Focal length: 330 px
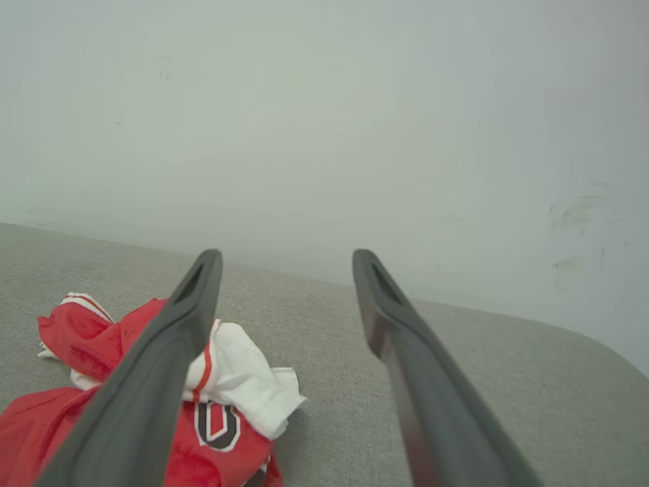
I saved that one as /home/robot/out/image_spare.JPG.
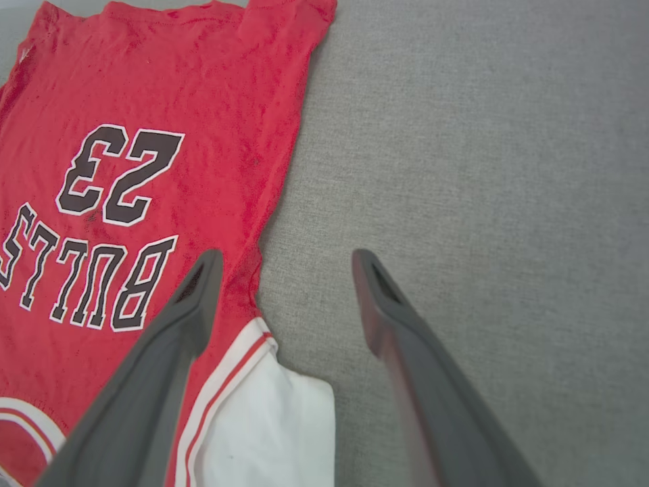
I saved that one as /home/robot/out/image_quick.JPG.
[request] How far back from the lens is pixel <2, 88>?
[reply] 28.4 centimeters.
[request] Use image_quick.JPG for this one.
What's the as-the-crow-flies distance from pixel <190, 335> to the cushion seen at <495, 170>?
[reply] 20.9 centimeters.
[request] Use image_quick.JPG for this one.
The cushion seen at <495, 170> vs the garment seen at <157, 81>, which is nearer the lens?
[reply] The cushion.
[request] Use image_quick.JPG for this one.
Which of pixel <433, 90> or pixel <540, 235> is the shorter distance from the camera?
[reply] Pixel <540, 235>.
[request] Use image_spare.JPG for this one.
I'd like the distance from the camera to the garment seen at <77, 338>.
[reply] 20.8 centimeters.
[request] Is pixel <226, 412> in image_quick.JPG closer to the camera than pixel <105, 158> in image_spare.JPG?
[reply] Yes.
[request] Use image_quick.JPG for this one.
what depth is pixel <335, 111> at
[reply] 24.1 centimeters.
